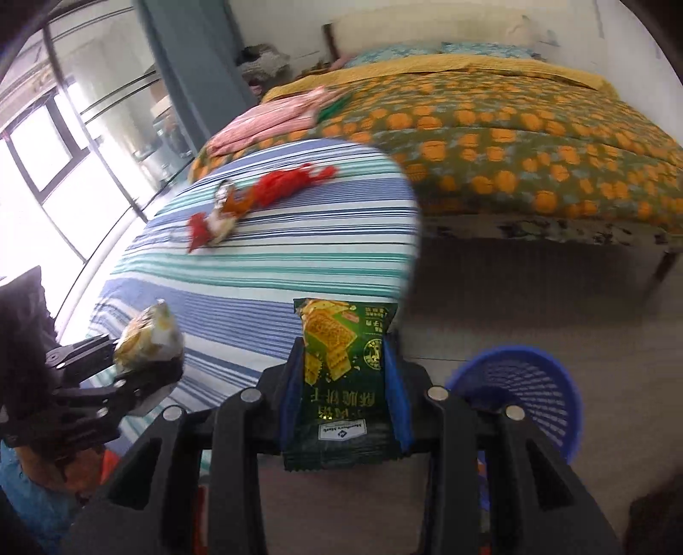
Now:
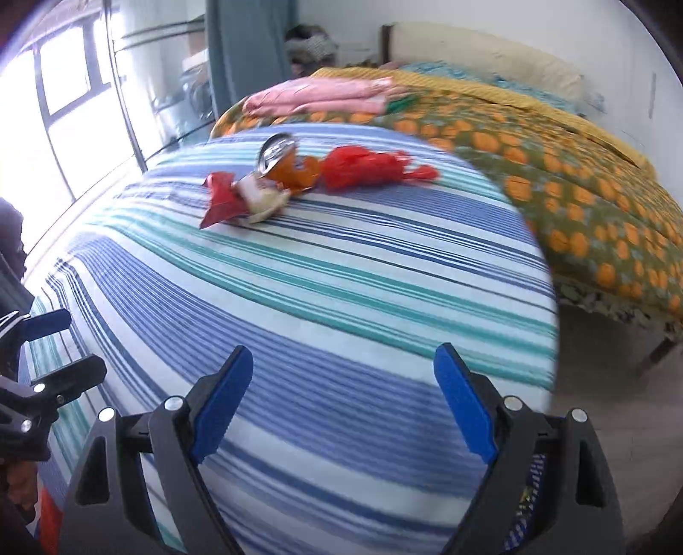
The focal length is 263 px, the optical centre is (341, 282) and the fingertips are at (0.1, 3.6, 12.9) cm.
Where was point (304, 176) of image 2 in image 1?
[242, 205]
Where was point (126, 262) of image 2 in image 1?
[149, 288]
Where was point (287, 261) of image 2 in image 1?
[237, 259]
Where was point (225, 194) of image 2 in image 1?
[199, 229]
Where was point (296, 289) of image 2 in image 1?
[241, 272]
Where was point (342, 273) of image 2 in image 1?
[265, 257]
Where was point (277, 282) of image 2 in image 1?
[232, 272]
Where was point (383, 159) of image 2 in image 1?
[292, 174]
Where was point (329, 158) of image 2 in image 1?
[258, 186]
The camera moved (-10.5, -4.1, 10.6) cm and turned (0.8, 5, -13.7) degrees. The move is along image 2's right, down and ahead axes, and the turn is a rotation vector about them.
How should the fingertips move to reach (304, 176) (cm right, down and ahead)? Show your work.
In image 1: (242, 205)
Lens distortion: too large to triangulate
Depth by eye ≈ 23.8 cm
Right of the camera ≈ -3.6 cm
Down from the camera ≈ -10.3 cm
Offset = (right, down, depth) - fingertips = (-3.6, -10.3, 23.8) - (0.1, 3.6, 12.9) = (-3.7, -13.9, 10.9) cm
Between the fingers? no
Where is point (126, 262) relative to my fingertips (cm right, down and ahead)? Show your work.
In image 1: (149, 288)
Lens distortion: too large to triangulate
Depth by eye ≈ 20.7 cm
Right of the camera ≈ -22.6 cm
Down from the camera ≈ -2.1 cm
Offset = (right, down, depth) - fingertips = (-22.6, -2.1, 20.7) - (0.1, 3.6, 12.9) = (-22.7, -5.7, 7.8) cm
Between the fingers? no
